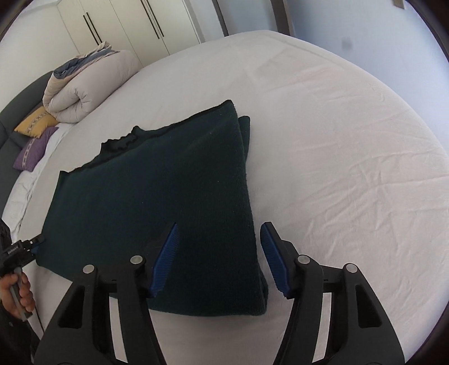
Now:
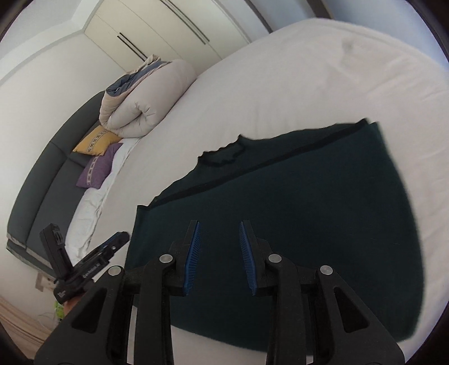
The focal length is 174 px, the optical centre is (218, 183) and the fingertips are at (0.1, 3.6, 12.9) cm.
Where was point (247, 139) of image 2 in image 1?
[140, 130]
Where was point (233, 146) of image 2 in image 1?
[131, 136]
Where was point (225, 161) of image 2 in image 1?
[120, 148]
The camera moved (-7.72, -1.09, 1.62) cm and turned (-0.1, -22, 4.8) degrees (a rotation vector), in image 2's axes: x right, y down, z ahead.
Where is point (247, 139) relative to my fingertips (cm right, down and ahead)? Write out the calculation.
Same point in image 1: (140, 130)
Lens distortion: too large to triangulate
Estimated depth ~ 32.0 cm
Right of the camera = (x - centre x) * depth / focal length = (247 - 218) * 32.0 / 174 = 5.3 cm
Down from the camera = (y - centre y) * depth / focal length = (139 - 183) * 32.0 / 174 = -8.1 cm
From the fingertips = (right, down, depth) - fingertips = (5.3, -8.1, 32.0) - (0.1, 3.6, 12.9) = (5.2, -11.7, 19.1) cm
Would closing now pinch that exact spot? no
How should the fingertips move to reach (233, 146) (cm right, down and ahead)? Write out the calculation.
Same point in image 1: (131, 136)
Lens distortion: too large to triangulate
Estimated depth ~ 33.7 cm
Right of the camera = (x - centre x) * depth / focal length = (233 - 218) * 33.7 / 174 = 2.9 cm
Down from the camera = (y - centre y) * depth / focal length = (146 - 183) * 33.7 / 174 = -7.2 cm
From the fingertips = (right, down, depth) - fingertips = (2.9, -7.2, 33.7) - (0.1, 3.6, 12.9) = (2.8, -10.8, 20.8) cm
Would closing now pinch that exact spot? no
